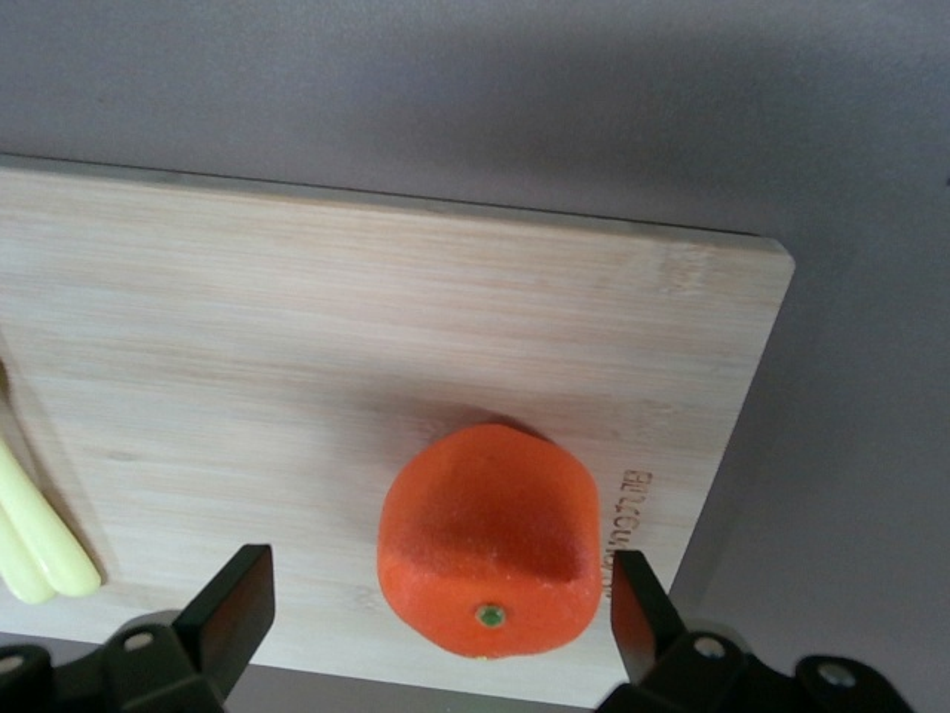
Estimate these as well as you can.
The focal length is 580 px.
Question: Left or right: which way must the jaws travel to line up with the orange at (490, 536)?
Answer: right

